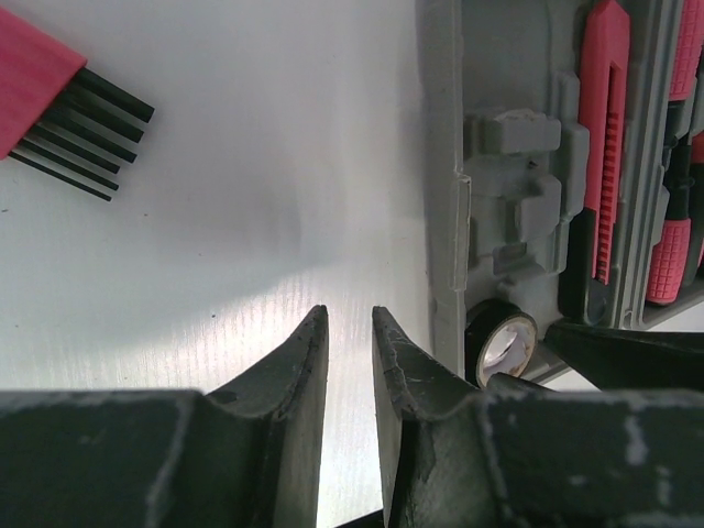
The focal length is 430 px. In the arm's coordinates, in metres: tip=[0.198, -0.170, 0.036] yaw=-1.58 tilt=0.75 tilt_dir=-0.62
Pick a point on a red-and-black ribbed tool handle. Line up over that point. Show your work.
Red-and-black ribbed tool handle: at (668, 261)
Where the gripper would land: (316, 293)
Gap right in the picture ~ 0.218 m
Gap up in the picture ~ -0.010 m (as if seen from straight overhead; perspective puts the point's pixel above the landing spot)
Picture right, in the arm's axes = (cos(yaw), sin(yaw)) = (cos(-1.58), sin(-1.58)) = (-0.009, -1.000)
Picture up, in the arm's axes = (-sin(yaw), cos(yaw)) = (1.000, -0.009)
Move = gap right * picture right + gap up * picture up = 0.218 * (-0.009, -1.000) + (-0.010) * (1.000, -0.009) = (-0.012, -0.218) m
Goal = tip + move = (0.198, -0.170) + (-0.012, -0.218) = (0.186, -0.388) m
Distance to move = sqrt((-0.012)**2 + (-0.218)**2) = 0.218 m
Lined up before moving (within 0.02 m)? 0.218 >= 0.02, so no
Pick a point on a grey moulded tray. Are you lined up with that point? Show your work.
Grey moulded tray: at (507, 143)
Where the gripper would land: (316, 293)
Gap right in the picture ~ 0.075 m
Gap up in the picture ~ 0.059 m
Picture right, in the arm's axes = (cos(yaw), sin(yaw)) = (cos(-1.58), sin(-1.58)) = (-0.009, -1.000)
Picture up, in the arm's axes = (-sin(yaw), cos(yaw)) = (1.000, -0.009)
Move = gap right * picture right + gap up * picture up = 0.075 * (-0.009, -1.000) + 0.059 * (1.000, -0.009) = (0.058, -0.076) m
Goal = tip + move = (0.198, -0.170) + (0.058, -0.076) = (0.256, -0.246) m
Distance to move = sqrt(0.058**2 + (-0.076)**2) = 0.096 m
Lined up (within 0.02 m)? 0.096 >= 0.02, so no
